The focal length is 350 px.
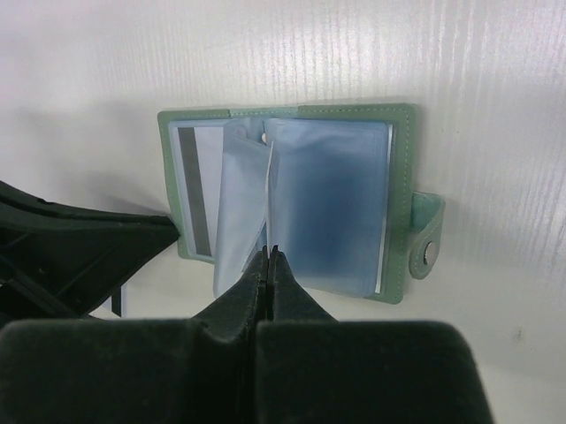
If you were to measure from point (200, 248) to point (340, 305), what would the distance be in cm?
9.9

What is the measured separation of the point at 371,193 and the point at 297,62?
0.08 m

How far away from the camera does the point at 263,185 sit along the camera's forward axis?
179 millimetres

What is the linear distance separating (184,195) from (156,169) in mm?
34

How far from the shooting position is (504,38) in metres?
0.14

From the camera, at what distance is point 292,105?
18.4 centimetres

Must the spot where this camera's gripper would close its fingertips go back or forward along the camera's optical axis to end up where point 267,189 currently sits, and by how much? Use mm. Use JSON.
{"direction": "forward", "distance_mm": 28}

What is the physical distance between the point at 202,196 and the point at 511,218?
6.53 inches

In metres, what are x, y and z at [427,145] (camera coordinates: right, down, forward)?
(0.066, -0.032, 0.161)

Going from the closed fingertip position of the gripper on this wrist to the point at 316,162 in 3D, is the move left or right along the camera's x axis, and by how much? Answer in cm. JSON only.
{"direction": "right", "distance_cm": 2.1}

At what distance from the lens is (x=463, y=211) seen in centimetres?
16.3

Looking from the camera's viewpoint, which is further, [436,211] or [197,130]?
[197,130]

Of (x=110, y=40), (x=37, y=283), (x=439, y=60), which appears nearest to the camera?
(x=439, y=60)

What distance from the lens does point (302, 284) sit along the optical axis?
0.19 m

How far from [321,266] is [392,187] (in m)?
0.05

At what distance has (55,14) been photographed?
0.24 m

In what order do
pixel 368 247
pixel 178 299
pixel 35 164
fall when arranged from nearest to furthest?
pixel 368 247
pixel 178 299
pixel 35 164

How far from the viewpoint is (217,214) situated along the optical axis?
215 mm

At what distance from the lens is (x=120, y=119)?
0.24 metres

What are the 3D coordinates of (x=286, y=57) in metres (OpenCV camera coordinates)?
(0.000, -0.080, 0.178)

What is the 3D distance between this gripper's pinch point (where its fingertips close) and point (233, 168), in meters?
0.06

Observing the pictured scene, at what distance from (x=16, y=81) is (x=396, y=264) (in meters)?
0.32

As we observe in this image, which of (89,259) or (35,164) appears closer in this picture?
(89,259)

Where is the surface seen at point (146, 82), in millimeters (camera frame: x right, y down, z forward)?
(-89, -85, 222)

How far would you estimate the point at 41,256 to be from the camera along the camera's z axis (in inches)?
7.88

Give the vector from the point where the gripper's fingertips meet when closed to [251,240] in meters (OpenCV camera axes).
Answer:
(-0.012, -0.005, 0.040)

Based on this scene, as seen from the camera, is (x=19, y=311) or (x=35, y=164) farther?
(x=35, y=164)
